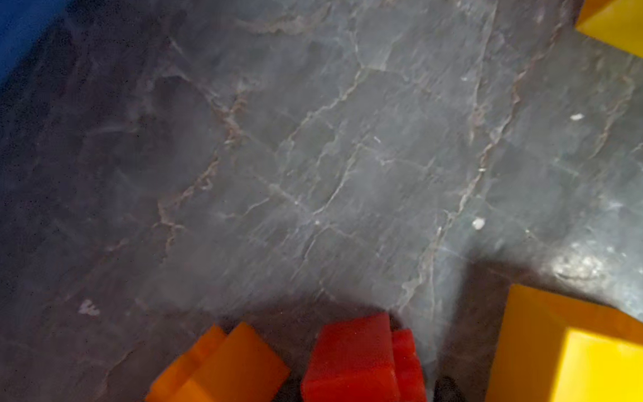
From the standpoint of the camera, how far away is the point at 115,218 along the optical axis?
0.116 metres

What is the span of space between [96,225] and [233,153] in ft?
0.145

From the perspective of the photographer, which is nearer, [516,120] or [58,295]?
[516,120]

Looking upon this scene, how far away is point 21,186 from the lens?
11.9cm

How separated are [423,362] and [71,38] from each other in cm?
13.2

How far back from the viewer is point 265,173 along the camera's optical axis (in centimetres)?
10.9

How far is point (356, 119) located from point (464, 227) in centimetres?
4.1

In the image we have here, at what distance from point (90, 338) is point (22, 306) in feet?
0.071

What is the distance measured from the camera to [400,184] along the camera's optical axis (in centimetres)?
10.3

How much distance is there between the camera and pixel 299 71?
0.347 ft

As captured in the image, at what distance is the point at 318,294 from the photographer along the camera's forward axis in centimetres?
10.9

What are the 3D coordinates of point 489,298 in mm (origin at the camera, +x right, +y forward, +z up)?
(47, 102, -25)

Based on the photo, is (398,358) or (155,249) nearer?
(398,358)

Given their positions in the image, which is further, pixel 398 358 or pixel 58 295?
pixel 58 295

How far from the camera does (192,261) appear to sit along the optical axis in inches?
4.47

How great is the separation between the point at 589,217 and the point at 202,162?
10.9cm

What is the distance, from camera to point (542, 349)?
7.7cm

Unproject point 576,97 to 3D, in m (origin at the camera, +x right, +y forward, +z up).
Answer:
(0.071, 0.095, 0.027)

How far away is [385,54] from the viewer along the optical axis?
10.2 cm

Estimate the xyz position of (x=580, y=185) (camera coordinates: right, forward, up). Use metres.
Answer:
(0.072, 0.096, 0.004)

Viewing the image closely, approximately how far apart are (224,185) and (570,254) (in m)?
0.099
